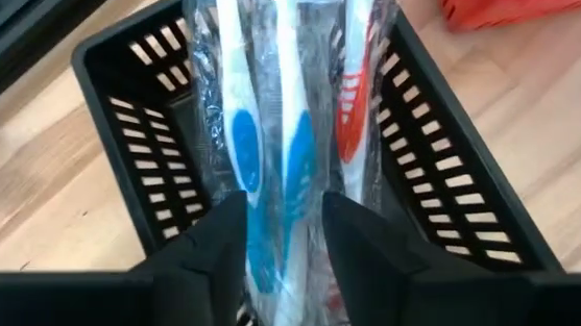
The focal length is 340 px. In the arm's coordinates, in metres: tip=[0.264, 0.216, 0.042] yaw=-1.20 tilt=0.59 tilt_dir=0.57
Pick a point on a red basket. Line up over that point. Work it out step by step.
Red basket: pixel (486, 1)
Going straight down, the gripper lands at: (287, 208)
Error right in the image ≈ 0.075 m
Error up in the image ≈ 0.076 m
Image right, in the arm's axes = (cos(yaw), sin(yaw)) = (cos(-1.20), sin(-1.20)) = (0.362, -0.932)
Image up, in the arm's axes = (-sin(yaw), cos(yaw)) = (0.932, 0.362)
Move = error right · image right + error up · image up = 0.075 · (0.362, -0.932) + 0.076 · (0.932, 0.362) = (0.098, -0.042) m
Target = tip + move = (0.264, 0.216) + (0.098, -0.042) = (0.362, 0.174) m
Length of the move = √(0.098² + (-0.042)²) = 0.107 m
Lined up to begin with (within 0.02 m)? 0.107 ≥ 0.02, so no
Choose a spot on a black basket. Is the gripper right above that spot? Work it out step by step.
Black basket: pixel (446, 187)
Going straight down, the gripper lands at: (287, 208)
Error right in the image ≈ 0.057 m
Error up in the image ≈ 0.008 m
Image right, in the arm's axes = (cos(yaw), sin(yaw)) = (cos(-1.20), sin(-1.20)) = (0.362, -0.932)
Image up, in the arm's axes = (-sin(yaw), cos(yaw)) = (0.932, 0.362)
Move = error right · image right + error up · image up = 0.057 · (0.362, -0.932) + 0.008 · (0.932, 0.362) = (0.028, -0.050) m
Target = tip + move = (0.264, 0.216) + (0.028, -0.050) = (0.292, 0.166) m
Length of the move = √(0.028² + (-0.050)²) = 0.057 m
Lined up (within 0.02 m)? 0.057 ≥ 0.02, so no
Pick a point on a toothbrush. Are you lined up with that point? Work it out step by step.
Toothbrush: pixel (243, 104)
Going straight down, the gripper lands at: (287, 208)
Error right in the image ≈ -0.011 m
Error up in the image ≈ 0.029 m
Image right, in the arm's axes = (cos(yaw), sin(yaw)) = (cos(-1.20), sin(-1.20)) = (0.362, -0.932)
Image up, in the arm's axes = (-sin(yaw), cos(yaw)) = (0.932, 0.362)
Move = error right · image right + error up · image up = -0.011 · (0.362, -0.932) + 0.029 · (0.932, 0.362) = (0.023, 0.021) m
Target = tip + move = (0.264, 0.216) + (0.023, 0.021) = (0.287, 0.237) m
Length of the move = √(0.023² + 0.021²) = 0.031 m
Lined up (within 0.02 m)? 0.031 ≥ 0.02, so no
